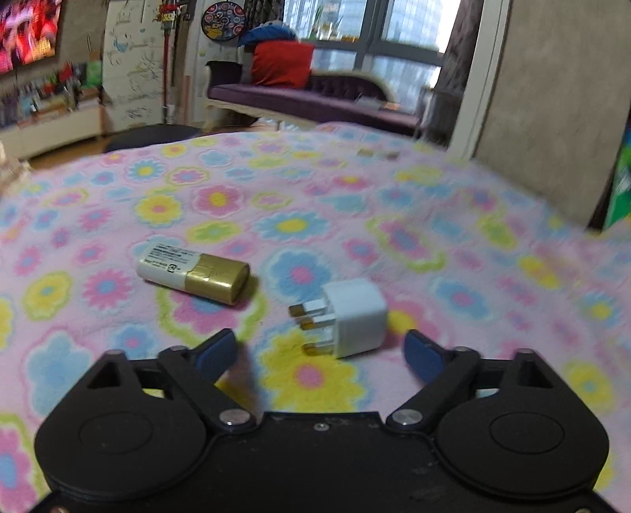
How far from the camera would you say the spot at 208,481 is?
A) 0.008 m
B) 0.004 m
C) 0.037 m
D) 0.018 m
C
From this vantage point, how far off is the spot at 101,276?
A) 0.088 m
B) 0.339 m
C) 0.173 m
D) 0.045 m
C
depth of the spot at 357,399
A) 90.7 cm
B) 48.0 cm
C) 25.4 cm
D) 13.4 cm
D
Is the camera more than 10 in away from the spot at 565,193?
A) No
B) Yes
B
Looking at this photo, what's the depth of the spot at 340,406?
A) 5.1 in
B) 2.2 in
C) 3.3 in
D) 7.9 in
A
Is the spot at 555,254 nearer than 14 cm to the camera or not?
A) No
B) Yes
A
